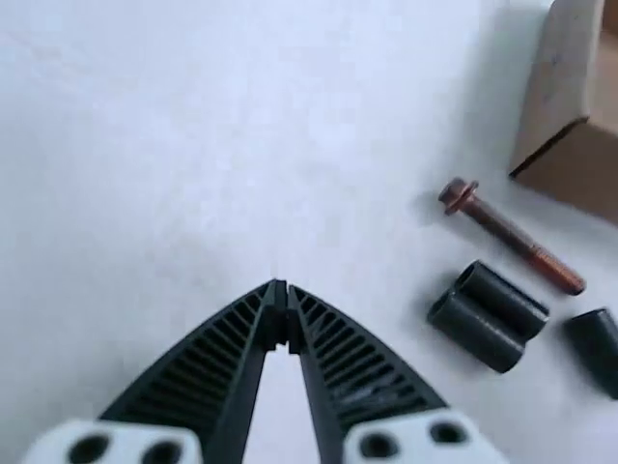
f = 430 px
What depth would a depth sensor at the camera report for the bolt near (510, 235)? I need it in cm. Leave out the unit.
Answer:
19.0
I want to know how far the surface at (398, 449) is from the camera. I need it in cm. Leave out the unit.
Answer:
7.1
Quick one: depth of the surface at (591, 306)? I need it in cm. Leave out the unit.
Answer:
19.2
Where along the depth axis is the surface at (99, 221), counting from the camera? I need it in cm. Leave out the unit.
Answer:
17.8
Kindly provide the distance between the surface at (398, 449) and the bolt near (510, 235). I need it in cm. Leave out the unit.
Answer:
14.3
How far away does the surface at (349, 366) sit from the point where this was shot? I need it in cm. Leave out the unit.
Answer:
9.6
